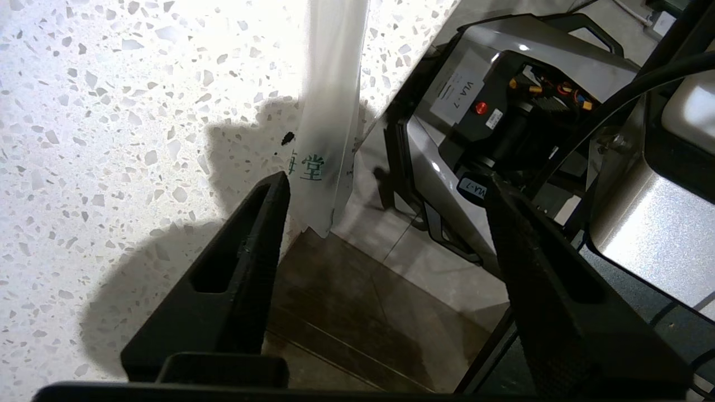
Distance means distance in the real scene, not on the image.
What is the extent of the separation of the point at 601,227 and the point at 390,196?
885 millimetres

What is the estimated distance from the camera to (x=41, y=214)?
14.4cm

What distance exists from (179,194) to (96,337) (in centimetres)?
7.6

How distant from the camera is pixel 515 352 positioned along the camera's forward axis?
0.780 feet

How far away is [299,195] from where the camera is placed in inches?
5.96

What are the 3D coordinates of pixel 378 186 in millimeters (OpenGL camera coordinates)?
(61, 57, -1080)

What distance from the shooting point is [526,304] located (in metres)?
0.09

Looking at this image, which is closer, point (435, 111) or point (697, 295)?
point (697, 295)

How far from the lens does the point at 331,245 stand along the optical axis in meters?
1.09

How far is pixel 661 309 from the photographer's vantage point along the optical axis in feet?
0.64

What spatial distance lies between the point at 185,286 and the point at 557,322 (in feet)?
0.25

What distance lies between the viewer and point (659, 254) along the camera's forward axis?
18.8 cm

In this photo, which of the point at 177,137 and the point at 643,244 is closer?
the point at 177,137

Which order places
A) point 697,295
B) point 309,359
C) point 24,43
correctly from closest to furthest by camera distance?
point 24,43 < point 697,295 < point 309,359

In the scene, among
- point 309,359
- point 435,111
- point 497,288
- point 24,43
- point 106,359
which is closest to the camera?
point 24,43

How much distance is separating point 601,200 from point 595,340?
180 millimetres

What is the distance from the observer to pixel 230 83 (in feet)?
0.46

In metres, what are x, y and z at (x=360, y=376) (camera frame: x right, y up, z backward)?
(0.003, -0.230, -0.490)

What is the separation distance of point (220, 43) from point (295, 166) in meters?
0.05

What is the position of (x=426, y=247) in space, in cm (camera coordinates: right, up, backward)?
(20.8, -12.6, -110.6)

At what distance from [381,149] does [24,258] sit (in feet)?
3.13

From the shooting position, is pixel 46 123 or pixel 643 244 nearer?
pixel 46 123

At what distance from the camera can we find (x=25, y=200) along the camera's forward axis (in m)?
0.14
